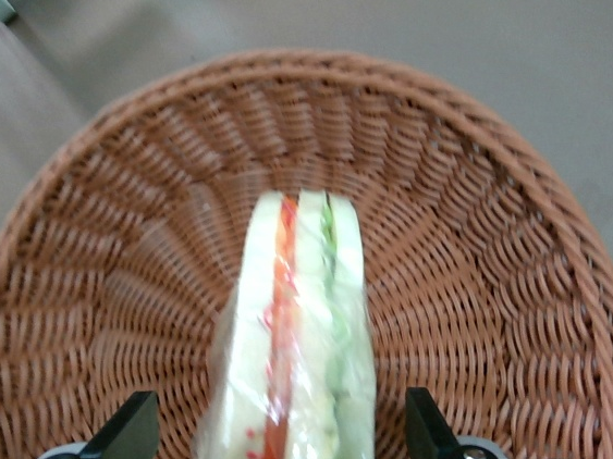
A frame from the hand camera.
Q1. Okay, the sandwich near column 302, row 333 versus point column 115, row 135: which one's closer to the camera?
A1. the sandwich near column 302, row 333

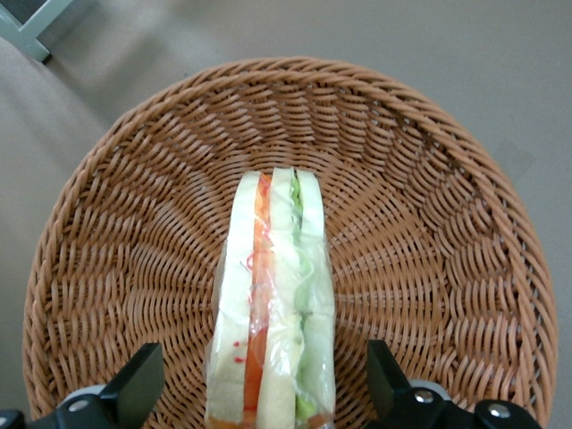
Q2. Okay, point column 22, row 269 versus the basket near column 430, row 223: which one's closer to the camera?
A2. the basket near column 430, row 223

